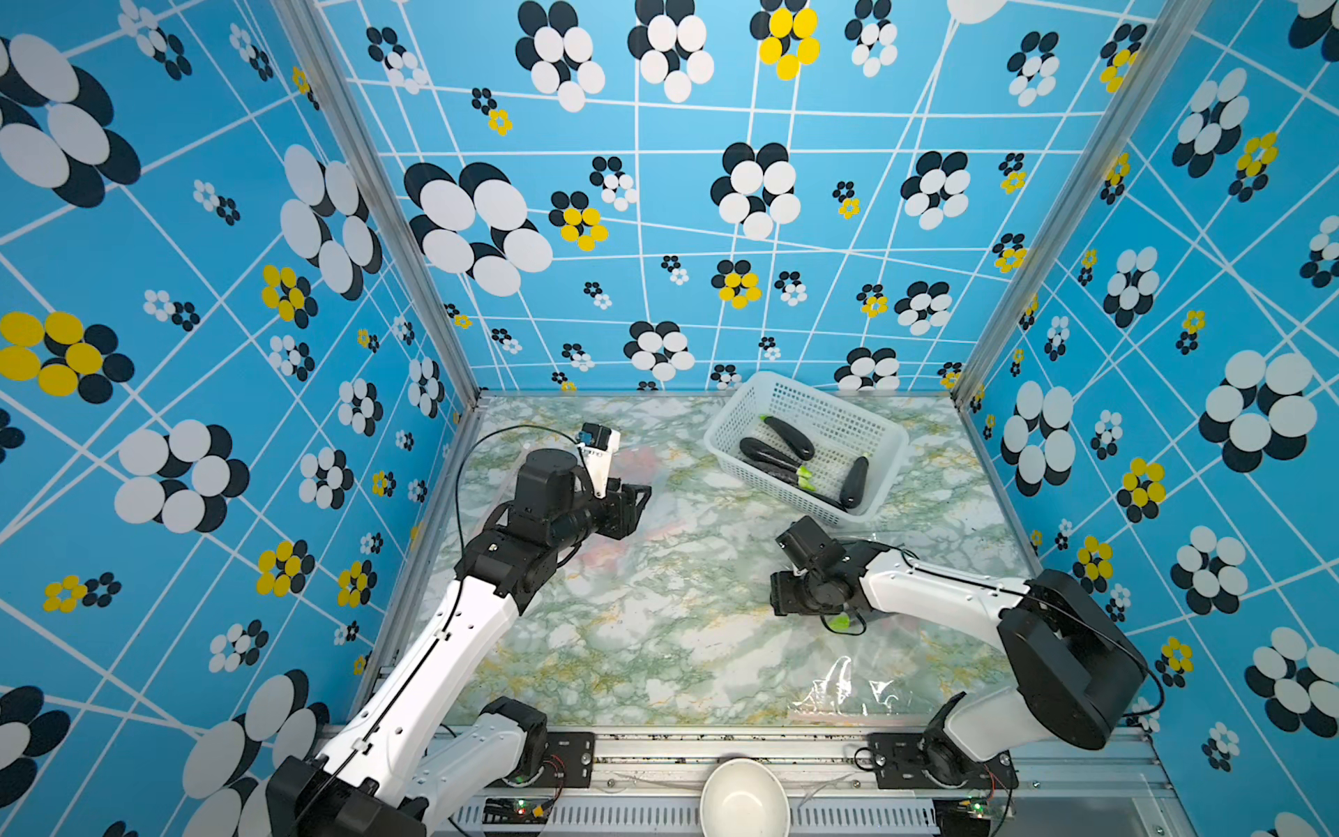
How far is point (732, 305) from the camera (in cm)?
109.4
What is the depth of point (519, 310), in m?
1.090
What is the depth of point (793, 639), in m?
0.871
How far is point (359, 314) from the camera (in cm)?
86.1
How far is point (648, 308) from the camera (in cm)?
109.8
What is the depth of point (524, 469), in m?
0.550
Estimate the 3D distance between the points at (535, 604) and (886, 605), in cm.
59.6
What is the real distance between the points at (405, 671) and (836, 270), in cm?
96.6
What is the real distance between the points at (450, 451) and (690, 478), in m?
0.564
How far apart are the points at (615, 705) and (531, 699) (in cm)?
13.6
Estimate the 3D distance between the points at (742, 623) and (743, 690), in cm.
10.5
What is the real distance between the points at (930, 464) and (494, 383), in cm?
101.8
